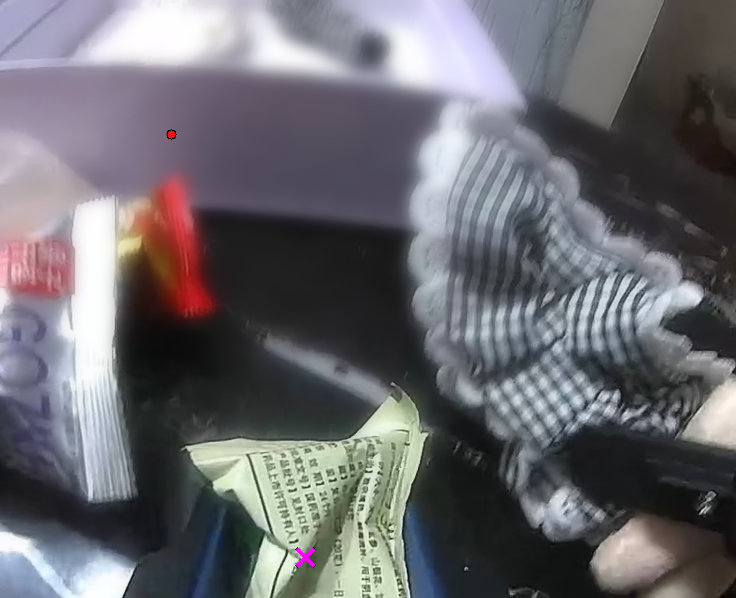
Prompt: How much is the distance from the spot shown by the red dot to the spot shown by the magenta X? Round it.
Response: 15 cm

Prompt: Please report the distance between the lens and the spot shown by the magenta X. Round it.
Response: 10 cm

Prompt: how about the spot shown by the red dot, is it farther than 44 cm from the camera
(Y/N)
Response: N

